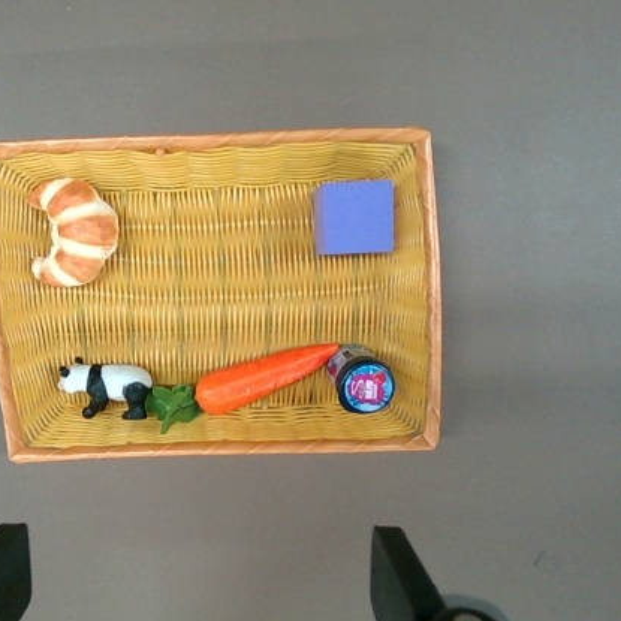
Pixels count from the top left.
In 3D, how far are the fingertips from the basket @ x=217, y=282?
About 42.4 cm.
Can you see if the small black-and-white toy is left of the fingertips? Reply YES or NO.
YES.
Please estimate the fingertips' distance from the carrot.
About 38.8 cm.
In the direction the gripper is pointing, how far off is the small black-and-white toy?
About 38.9 cm.
